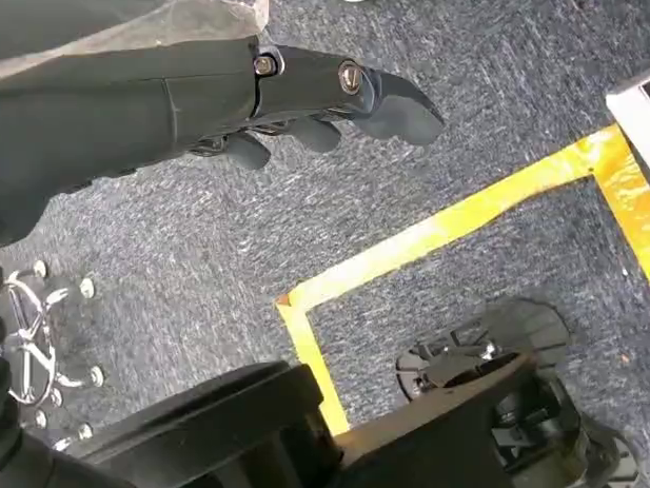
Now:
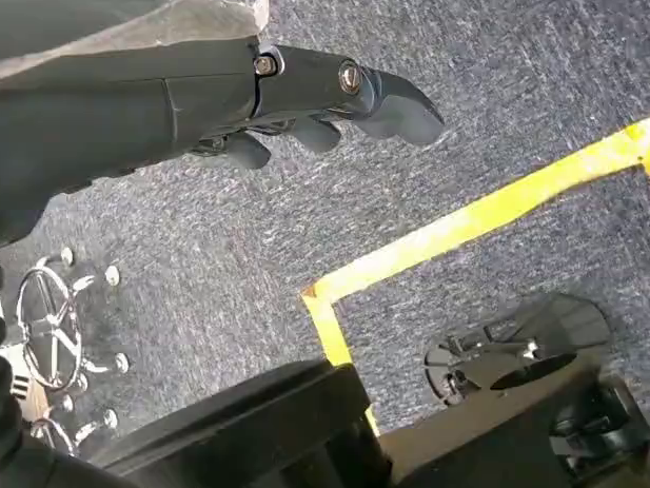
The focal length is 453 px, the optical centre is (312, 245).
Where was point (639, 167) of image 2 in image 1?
[590, 177]
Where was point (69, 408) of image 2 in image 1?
[42, 424]
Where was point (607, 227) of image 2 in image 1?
[563, 234]
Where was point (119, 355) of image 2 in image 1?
[94, 369]
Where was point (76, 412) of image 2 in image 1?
[49, 428]
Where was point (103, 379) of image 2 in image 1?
[78, 394]
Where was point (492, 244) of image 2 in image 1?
[457, 251]
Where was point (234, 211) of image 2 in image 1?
[209, 222]
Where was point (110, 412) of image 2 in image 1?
[84, 427]
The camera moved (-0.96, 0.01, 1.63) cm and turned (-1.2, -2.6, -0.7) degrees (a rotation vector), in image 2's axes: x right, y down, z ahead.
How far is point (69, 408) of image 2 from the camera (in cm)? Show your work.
Match in image 1: (42, 424)
Lens distortion: small
Corrected for the turn = (42, 424) rotated by (1.2, 2.6, 0.7) degrees = (69, 406)
Disparity in y = 406 - 408 = -2 px, too small to triangulate
Estimated depth ≈ 110.8 cm
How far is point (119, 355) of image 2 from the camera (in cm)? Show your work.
Match in image 1: (94, 369)
Lens distortion: small
Corrected for the turn = (94, 369) rotated by (1.2, 2.6, 0.7) degrees = (118, 354)
Disparity in x = 118 - 119 = -1 px, too small to triangulate
Estimated depth ≈ 100.3 cm
